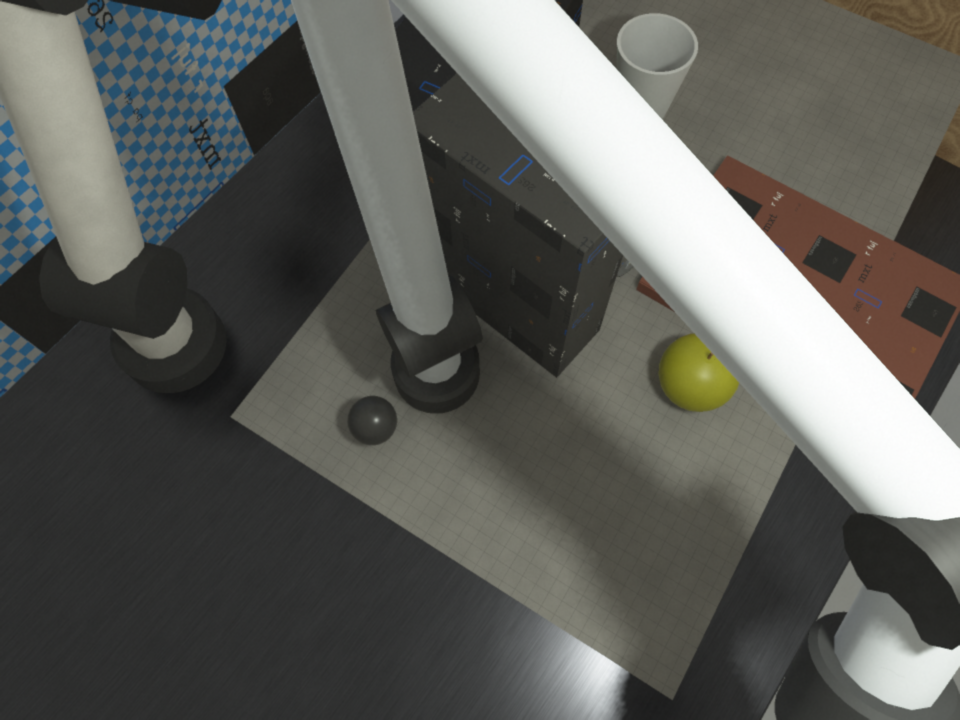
[request] Say which is more distant from the camera: the box at x=512, y=231 or the ball at x=372, y=420.
[reply] The ball.
[request] Say which is more distant from the camera: the spot at x=611, y=492 or the cup at x=656, y=54.
[reply] The cup at x=656, y=54.
[request] Say which is more distant from the camera: the spot at x=953, y=408 or the spot at x=853, y=220.
[reply] The spot at x=953, y=408.
